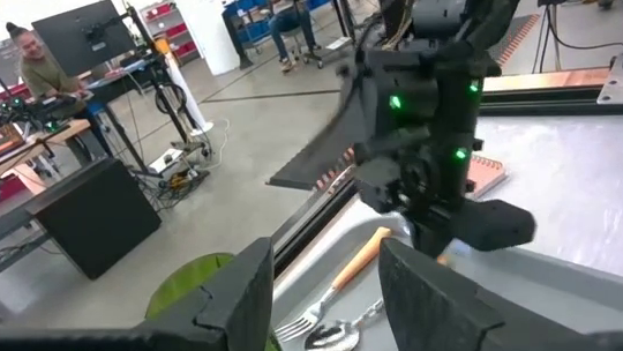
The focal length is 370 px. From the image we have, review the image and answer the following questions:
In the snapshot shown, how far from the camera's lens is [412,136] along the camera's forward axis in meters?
0.319

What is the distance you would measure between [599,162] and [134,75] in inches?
126.02

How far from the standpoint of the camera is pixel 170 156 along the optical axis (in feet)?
10.955

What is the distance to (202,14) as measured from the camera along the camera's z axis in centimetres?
538.4

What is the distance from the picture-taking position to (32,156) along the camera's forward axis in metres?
2.260

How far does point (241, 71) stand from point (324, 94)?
2323 mm

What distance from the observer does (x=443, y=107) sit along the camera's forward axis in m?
0.321

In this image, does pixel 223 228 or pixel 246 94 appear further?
pixel 246 94

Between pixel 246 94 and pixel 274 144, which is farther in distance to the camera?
pixel 246 94

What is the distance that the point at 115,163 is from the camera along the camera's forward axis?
237.4 cm

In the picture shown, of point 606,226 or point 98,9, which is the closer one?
point 606,226

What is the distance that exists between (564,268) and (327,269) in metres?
0.258

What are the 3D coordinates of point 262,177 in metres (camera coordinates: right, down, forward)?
(-0.367, 0.015, 2.765)

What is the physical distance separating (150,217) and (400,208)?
2.562 meters

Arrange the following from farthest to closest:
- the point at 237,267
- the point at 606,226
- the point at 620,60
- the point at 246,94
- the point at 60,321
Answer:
the point at 246,94 > the point at 60,321 > the point at 620,60 > the point at 606,226 > the point at 237,267

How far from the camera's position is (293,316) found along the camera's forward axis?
0.448m

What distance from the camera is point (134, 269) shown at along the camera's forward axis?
7.388ft

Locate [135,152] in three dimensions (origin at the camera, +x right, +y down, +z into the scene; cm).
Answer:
(-157.1, -20.0, 325.9)

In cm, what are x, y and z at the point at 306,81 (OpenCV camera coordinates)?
(-6.7, -106.3, 429.0)

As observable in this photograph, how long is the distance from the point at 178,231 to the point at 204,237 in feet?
0.936

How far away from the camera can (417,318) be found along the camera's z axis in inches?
3.15

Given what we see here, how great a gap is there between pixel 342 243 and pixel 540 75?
1.787 ft

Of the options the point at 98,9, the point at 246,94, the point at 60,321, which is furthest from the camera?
the point at 246,94
